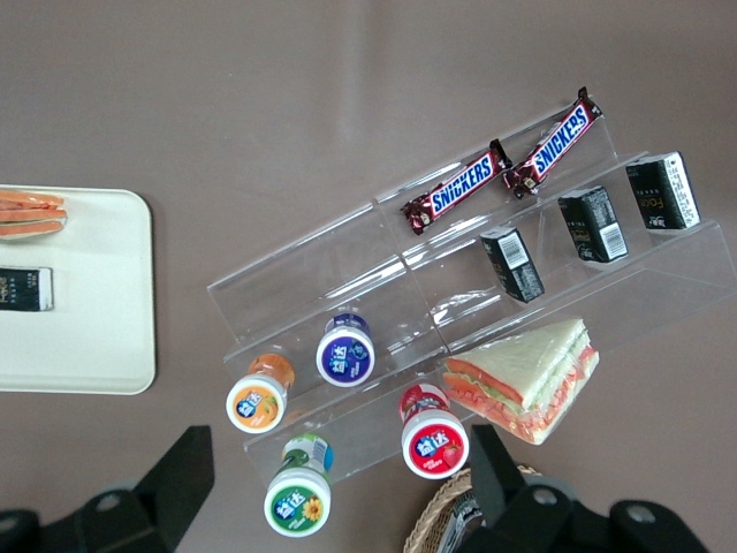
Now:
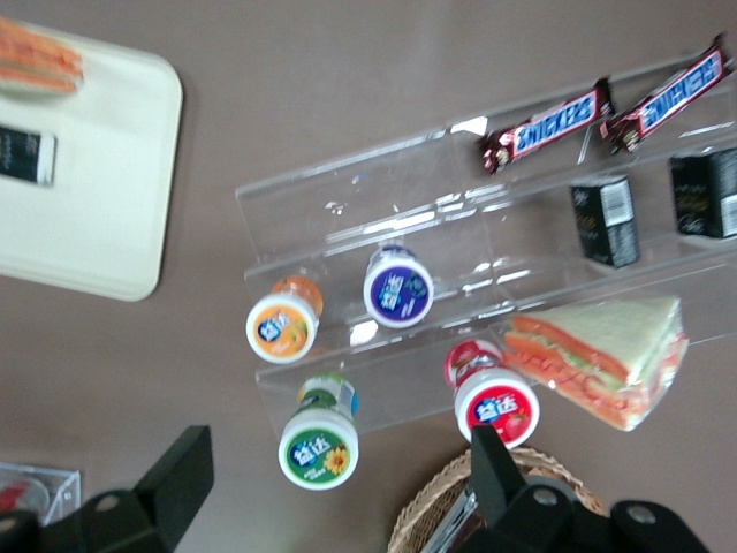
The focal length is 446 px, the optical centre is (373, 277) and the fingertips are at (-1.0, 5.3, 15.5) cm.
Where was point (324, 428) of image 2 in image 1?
[298, 484]
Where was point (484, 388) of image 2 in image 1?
[419, 429]
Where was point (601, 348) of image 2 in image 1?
[506, 380]
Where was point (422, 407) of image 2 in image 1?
[388, 448]
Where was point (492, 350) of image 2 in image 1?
[433, 391]
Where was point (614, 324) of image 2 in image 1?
[520, 355]
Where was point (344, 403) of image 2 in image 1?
[317, 458]
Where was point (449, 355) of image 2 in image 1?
[400, 401]
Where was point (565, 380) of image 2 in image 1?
[490, 409]
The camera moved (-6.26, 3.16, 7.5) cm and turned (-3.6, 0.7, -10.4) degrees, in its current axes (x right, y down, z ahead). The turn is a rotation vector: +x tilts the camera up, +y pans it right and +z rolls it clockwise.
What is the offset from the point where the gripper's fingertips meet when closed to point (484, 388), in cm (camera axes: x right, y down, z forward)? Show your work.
Match in image 1: (419, 429)
Lens distortion: small
With the camera's turn undone = (419, 429) rotated by (3.6, -0.7, 10.4) degrees = (388, 404)
Parallax in x = 388 - 484 = -96 px
Pixels from centre = 388 - 373 = 15 px
Depth = (focal length * move right - pixels from centre * move ahead) / parallax = (446 * (-6.26) - 15 * 7.5) / (-96) = (-2791.96 - 112.5) / (-96) = -2904.46 / (-96) = 30.3 cm
Right of the camera = (x - centre x) * depth / focal length = (484 - 373) * 30.3 / 446 = 7.5 cm
Down from the camera = (y - centre y) * depth / focal length = (388 - 277) * 30.3 / 446 = 7.5 cm
From the fingertips = (right, down, depth) - fingertips = (7.5, 7.5, 30.3) - (-1.0, 5.3, 15.5) = (8.5, 2.2, 14.8) cm
Between the fingers? no
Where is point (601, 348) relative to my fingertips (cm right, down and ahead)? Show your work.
Match in image 1: (506, 380)
Lens distortion: small
With the camera's turn undone = (506, 380) rotated by (3.6, -0.7, 10.4) degrees = (480, 372)
Parallax in x = 480 - 601 = -121 px
Pixels from centre = 480 - 373 = 107 px
Depth = (focal length * move right - pixels from centre * move ahead) / parallax = (446 * (-6.26) - 107 * 7.5) / (-121) = (-2791.96 - 802.5) / (-121) = -3594.46 / (-121) = 29.7 cm
Right of the camera ≈ 15.4 cm
Down from the camera ≈ 4.8 cm
From the fingertips = (right, down, depth) - fingertips = (15.4, 4.8, 29.7) - (-1.0, 5.3, 15.5) = (16.4, -0.5, 14.2) cm
Between the fingers? no
